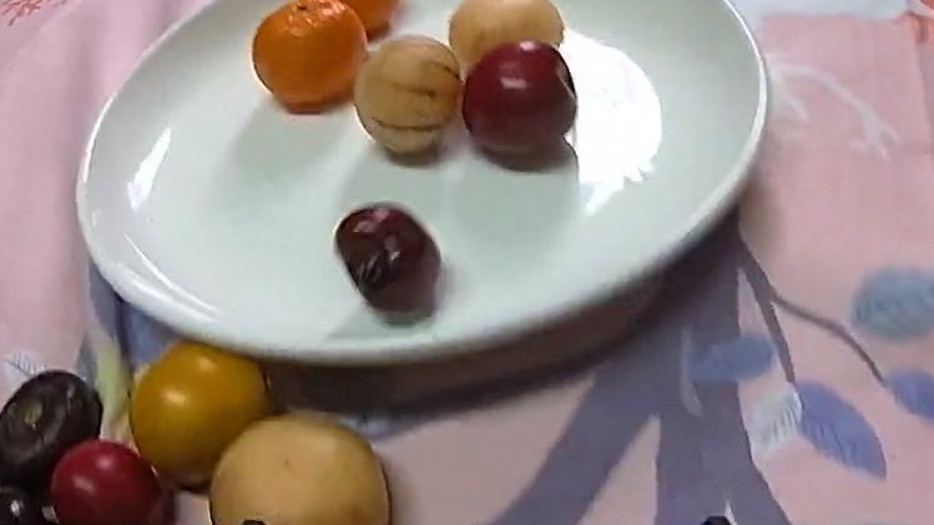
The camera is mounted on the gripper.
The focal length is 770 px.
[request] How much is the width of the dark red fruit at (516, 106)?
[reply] Just about 0.038 m.
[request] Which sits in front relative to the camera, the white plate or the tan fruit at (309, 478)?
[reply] The tan fruit is in front.
